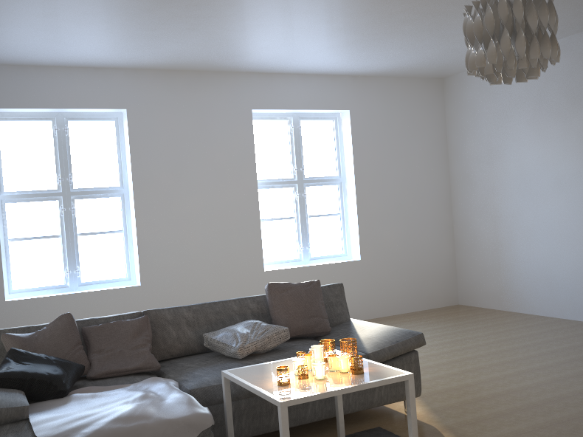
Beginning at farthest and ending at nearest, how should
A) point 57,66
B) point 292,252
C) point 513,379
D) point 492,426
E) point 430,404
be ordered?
1. point 292,252
2. point 57,66
3. point 513,379
4. point 430,404
5. point 492,426

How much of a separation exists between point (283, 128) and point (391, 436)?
4.41 metres

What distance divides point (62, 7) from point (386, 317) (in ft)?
15.6

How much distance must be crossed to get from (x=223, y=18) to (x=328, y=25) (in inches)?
35.6

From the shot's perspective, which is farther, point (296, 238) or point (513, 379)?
point (296, 238)

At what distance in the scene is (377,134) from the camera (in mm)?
7600

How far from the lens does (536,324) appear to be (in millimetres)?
6440

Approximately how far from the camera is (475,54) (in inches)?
99.3

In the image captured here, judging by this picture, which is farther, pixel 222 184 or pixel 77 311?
pixel 222 184

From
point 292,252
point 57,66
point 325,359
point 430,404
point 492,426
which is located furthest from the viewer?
point 292,252

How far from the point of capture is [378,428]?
3741mm

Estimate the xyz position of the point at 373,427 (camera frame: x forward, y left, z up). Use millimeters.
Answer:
(3777, -478, -1214)

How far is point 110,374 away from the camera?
12.1ft

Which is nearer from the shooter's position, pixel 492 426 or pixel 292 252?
pixel 492 426

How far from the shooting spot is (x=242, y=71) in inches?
269

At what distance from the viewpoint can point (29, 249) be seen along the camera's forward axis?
6166mm

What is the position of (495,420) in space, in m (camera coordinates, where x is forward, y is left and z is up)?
(3.74, -1.17, -1.16)

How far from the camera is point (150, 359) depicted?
3.79 m

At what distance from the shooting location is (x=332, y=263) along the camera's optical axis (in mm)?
7293

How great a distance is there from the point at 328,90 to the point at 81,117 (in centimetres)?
266

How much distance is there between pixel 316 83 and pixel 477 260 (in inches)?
110

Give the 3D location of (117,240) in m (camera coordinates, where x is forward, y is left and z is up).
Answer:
(6.52, 1.73, -0.22)

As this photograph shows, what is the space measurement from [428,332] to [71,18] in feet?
14.0
